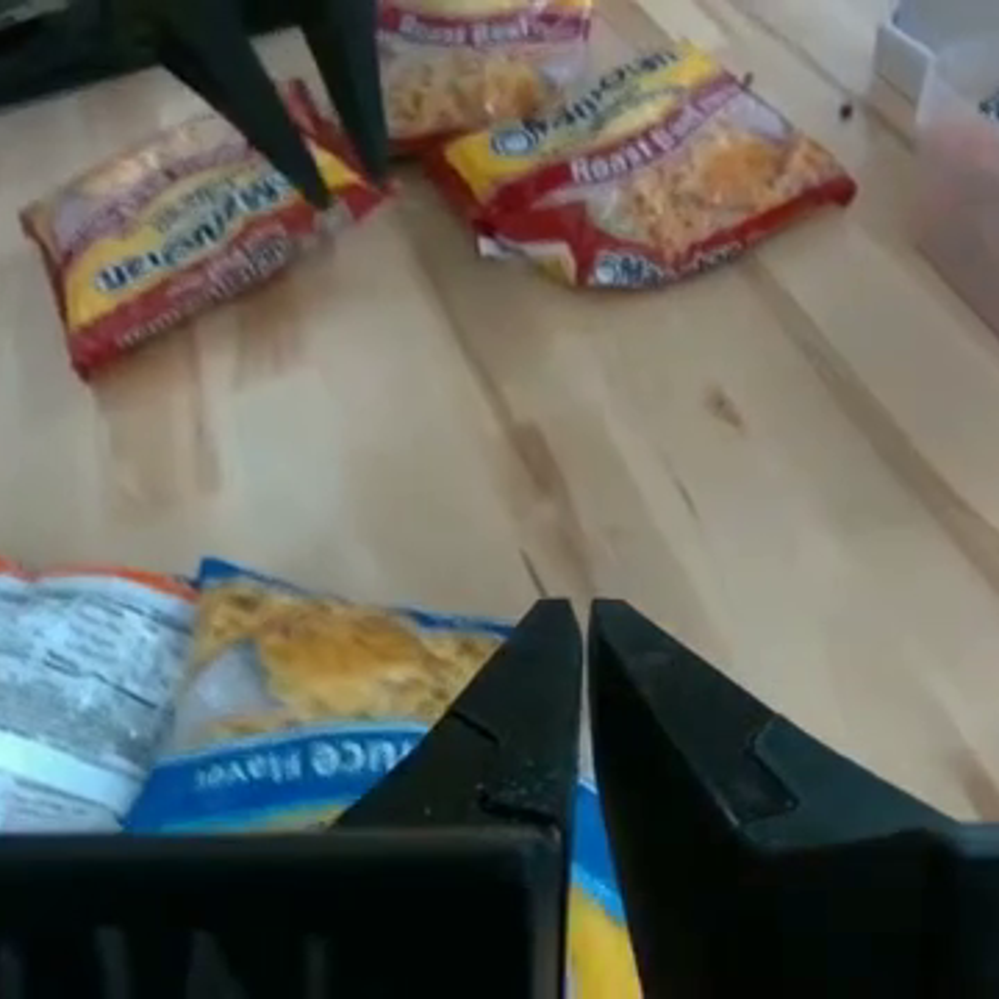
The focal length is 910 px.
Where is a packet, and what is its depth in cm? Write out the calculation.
Pixel: (622, 190)
Edge pixels: (482, 251), (777, 115)
Span in the image = sqrt((777 - 482)^2 + (251 - 115)^2) = 325 px
Real span: about 13.0 cm
Depth = focal length * real span / span in the image = 910 * 13.0 / 325 = 36.4 cm
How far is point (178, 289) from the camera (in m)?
0.349
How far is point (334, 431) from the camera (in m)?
0.324
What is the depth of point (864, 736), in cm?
23.6
